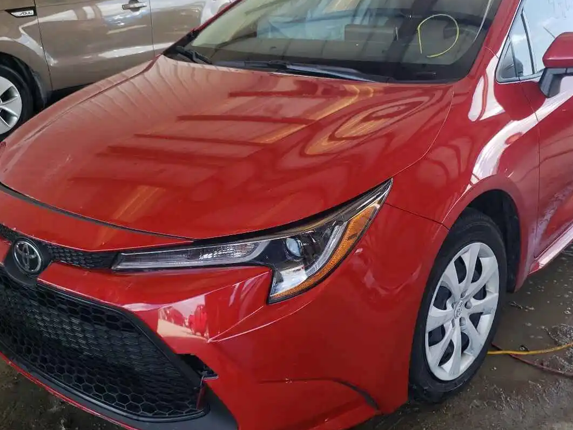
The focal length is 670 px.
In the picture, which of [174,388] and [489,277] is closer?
[174,388]

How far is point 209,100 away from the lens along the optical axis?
6.88 feet

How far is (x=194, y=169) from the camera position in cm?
169

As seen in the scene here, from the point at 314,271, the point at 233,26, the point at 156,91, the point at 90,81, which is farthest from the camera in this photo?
the point at 90,81

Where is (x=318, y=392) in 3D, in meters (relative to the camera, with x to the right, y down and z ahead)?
(0.08, 0.43, 1.60)

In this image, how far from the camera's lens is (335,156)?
1664mm

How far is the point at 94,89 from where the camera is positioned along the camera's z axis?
2396 mm

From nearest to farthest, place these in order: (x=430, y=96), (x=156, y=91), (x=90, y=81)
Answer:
1. (x=430, y=96)
2. (x=156, y=91)
3. (x=90, y=81)

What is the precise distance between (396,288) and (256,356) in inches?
15.3

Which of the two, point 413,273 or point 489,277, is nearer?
point 413,273

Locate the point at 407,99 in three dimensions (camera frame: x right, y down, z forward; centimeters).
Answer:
(35, -33, 191)

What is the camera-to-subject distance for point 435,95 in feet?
6.23

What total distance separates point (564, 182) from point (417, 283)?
40.0 inches

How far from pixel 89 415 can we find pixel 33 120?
3.14ft

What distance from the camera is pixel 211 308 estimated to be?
147 centimetres

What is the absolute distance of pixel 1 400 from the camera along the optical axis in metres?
2.21

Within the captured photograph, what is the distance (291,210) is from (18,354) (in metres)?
0.95

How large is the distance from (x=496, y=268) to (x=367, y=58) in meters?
0.80

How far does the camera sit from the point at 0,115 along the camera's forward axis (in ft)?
16.4

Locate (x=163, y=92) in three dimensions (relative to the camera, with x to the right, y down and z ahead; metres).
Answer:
(-0.40, -0.40, 2.23)

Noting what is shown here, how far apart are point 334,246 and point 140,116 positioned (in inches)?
33.1

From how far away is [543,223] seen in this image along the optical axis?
2293mm
